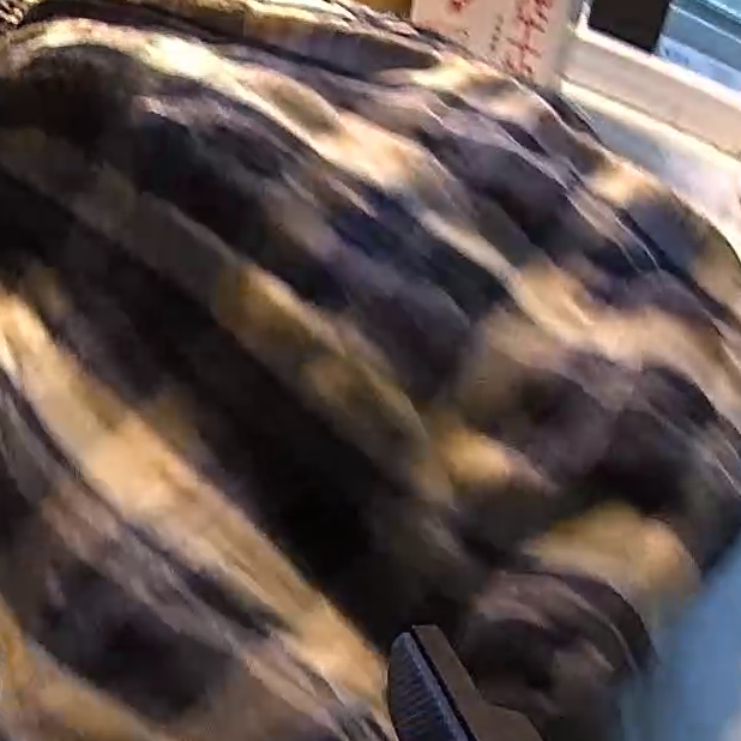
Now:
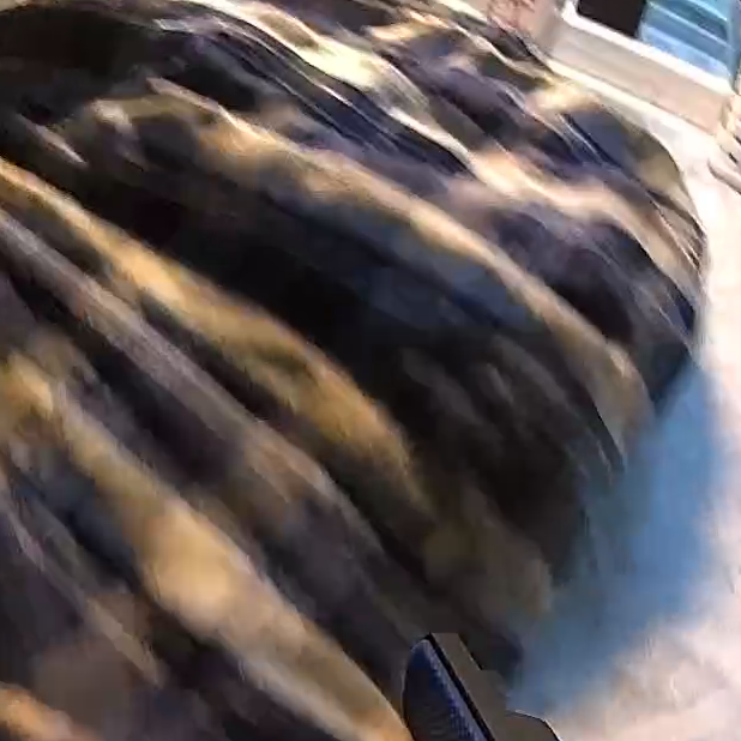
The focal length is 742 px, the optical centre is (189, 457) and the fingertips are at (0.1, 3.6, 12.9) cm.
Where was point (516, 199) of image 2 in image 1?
[561, 346]
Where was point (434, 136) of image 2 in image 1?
[475, 252]
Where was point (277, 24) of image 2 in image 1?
[288, 101]
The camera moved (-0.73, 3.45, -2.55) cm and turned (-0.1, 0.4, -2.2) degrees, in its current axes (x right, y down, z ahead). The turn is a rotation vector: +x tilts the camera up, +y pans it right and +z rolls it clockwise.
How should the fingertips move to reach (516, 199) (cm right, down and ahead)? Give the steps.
Match in image 1: (561, 346)
Lens distortion: too large to triangulate
Depth by eye ≈ 14.3 cm
Right of the camera ≈ 7.1 cm
Down from the camera ≈ -5.6 cm
Offset = (right, down, depth) - fingertips = (7.1, -5.6, 14.3) - (0.1, 3.6, 12.9) = (7.0, -9.2, 1.4) cm
Between the fingers? no
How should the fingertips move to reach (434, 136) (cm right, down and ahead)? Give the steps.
Match in image 1: (475, 252)
Lens distortion: too large to triangulate
Depth by eye ≈ 15.3 cm
Right of the camera ≈ 5.7 cm
Down from the camera ≈ -7.4 cm
Offset = (right, down, depth) - fingertips = (5.7, -7.4, 15.3) - (0.1, 3.6, 12.9) = (5.6, -11.0, 2.4) cm
Between the fingers? no
